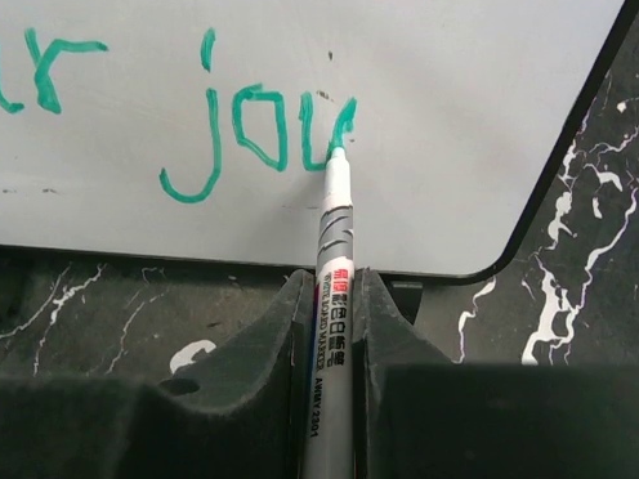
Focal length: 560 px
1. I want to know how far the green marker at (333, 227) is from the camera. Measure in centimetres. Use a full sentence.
The estimated depth of the green marker at (333, 227) from the camera is 15.7 centimetres.
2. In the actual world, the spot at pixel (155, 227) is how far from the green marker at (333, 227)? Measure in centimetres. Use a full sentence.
The 3D distance between the spot at pixel (155, 227) and the green marker at (333, 227) comes to 8.4 centimetres.
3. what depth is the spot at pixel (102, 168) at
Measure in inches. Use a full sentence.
The camera is separated from the spot at pixel (102, 168) by 7.6 inches.
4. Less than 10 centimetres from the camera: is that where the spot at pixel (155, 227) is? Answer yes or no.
no
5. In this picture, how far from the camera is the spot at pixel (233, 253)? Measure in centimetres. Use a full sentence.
The camera is separated from the spot at pixel (233, 253) by 22.3 centimetres.
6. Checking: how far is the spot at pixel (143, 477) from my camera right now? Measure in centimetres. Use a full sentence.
Along the camera's viewing axis, the spot at pixel (143, 477) is 4.3 centimetres out.
